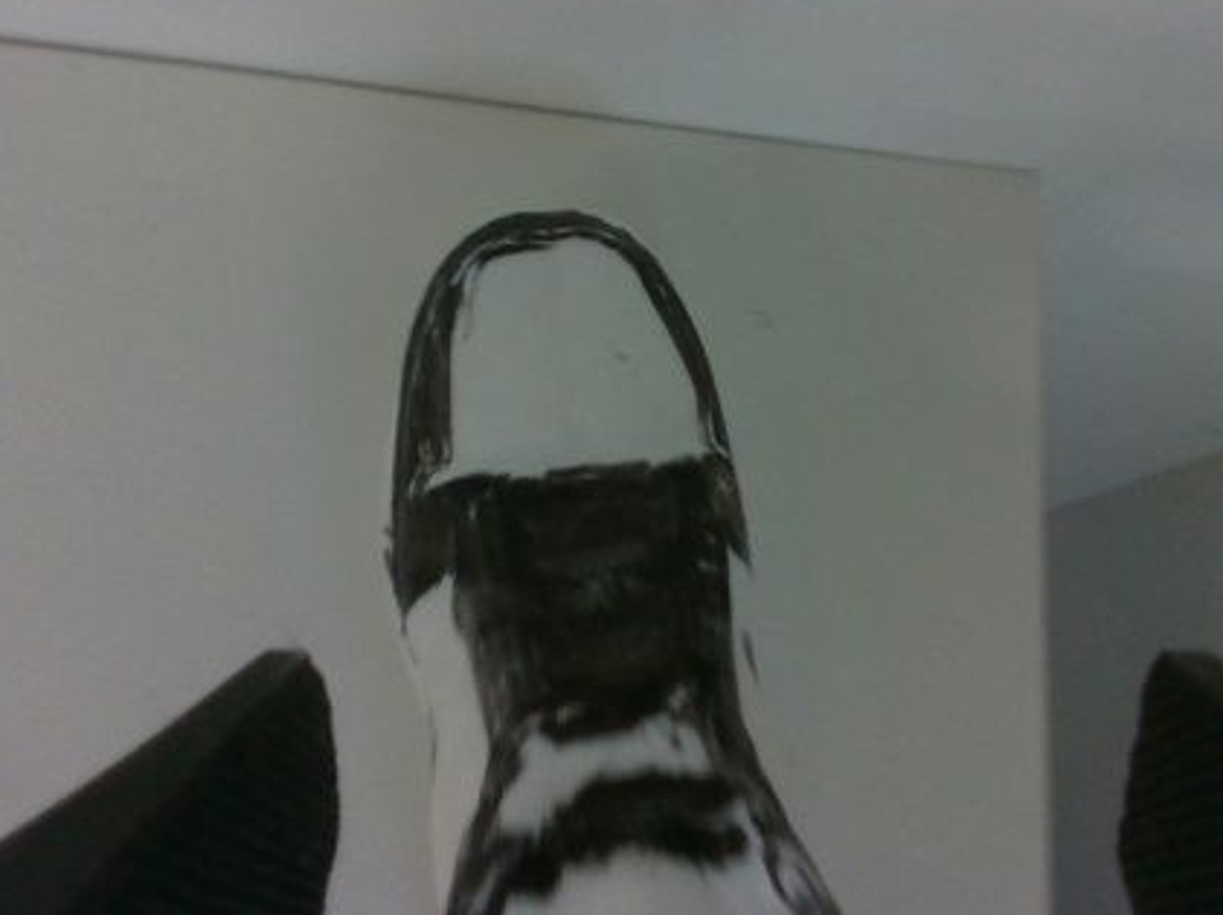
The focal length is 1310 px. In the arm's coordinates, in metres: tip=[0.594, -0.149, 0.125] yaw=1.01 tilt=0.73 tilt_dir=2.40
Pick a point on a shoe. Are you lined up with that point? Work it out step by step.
Shoe: pixel (576, 567)
Where the gripper would land if lowered straight down: (670, 783)
Error right in the image ≈ -0.010 m
Error up in the image ≈ 0.027 m
Image right, in the arm's axes = (cos(yaw), sin(yaw)) = (cos(1.01), sin(1.01)) = (0.532, 0.847)
Image up, in the arm's axes = (-sin(yaw), cos(yaw)) = (-0.847, 0.532)
Move = error right * image right + error up * image up = -0.010 * (0.532, 0.847) + 0.027 * (-0.847, 0.532) = (-0.028, 0.006) m
Goal = tip + move = (0.594, -0.149) + (-0.028, 0.006) = (0.566, -0.143) m
Length of the move = sqrt((-0.028)^2 + 0.006^2) = 0.029 m
Lined up (within 0.02 m)? 0.029 >= 0.02, so no
